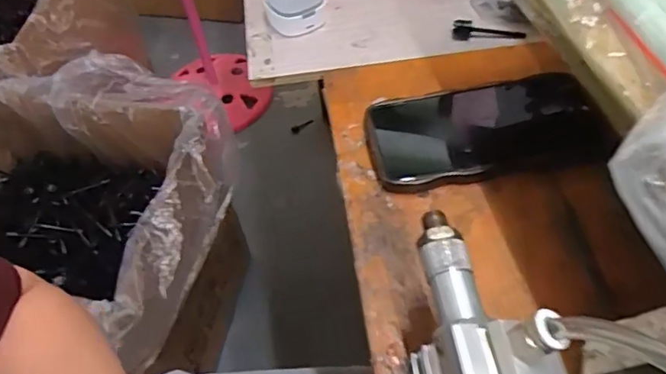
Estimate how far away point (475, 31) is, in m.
0.475
